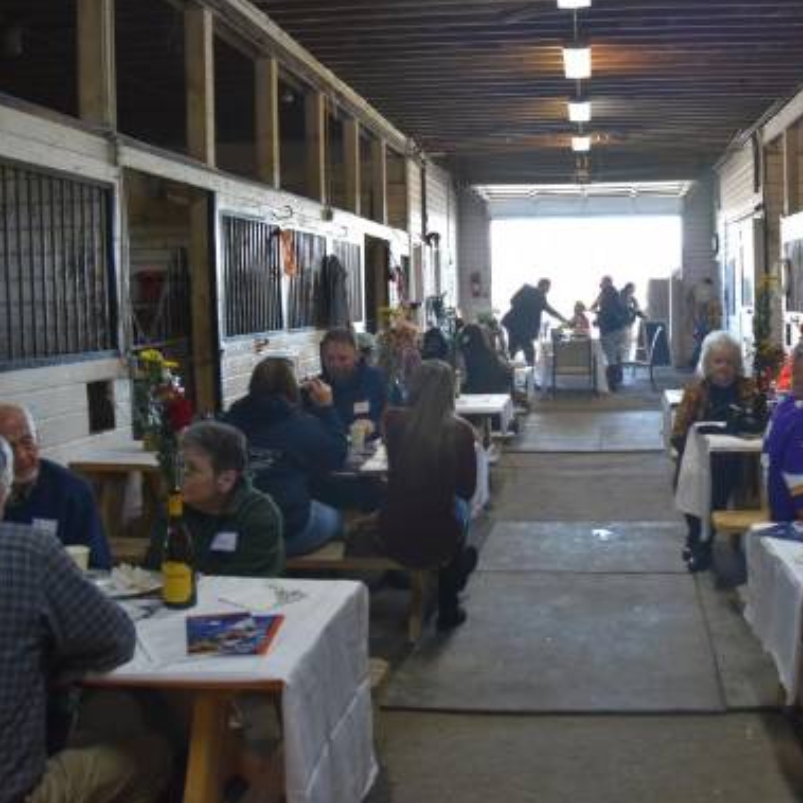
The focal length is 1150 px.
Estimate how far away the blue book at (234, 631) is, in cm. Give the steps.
Endpoints: (185, 633), (276, 633)
Physical size ≈ 23.0 cm
Size in pixels = 276 - 185 = 91 px
Depth = focal length * physical size / size in pixels = 1150 * 23.0 / 91 = 290.7 cm
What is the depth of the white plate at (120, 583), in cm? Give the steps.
Endpoints: (92, 581), (160, 575)
Physical size ≈ 20.2 cm
Size in pixels = sqrt((160 - 92)^2 + (581 - 575)^2) = 68 px
Depth = focal length * physical size / size in pixels = 1150 * 20.2 / 68 = 341.6 cm
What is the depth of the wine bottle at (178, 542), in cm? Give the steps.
Endpoints: (176, 489), (179, 608)
Physical size ≈ 32.5 cm
Size in pixels = sqrt((179 - 176)^2 + (608 - 489)^2) = 119 px
Depth = focal length * physical size / size in pixels = 1150 * 32.5 / 119 = 314.1 cm
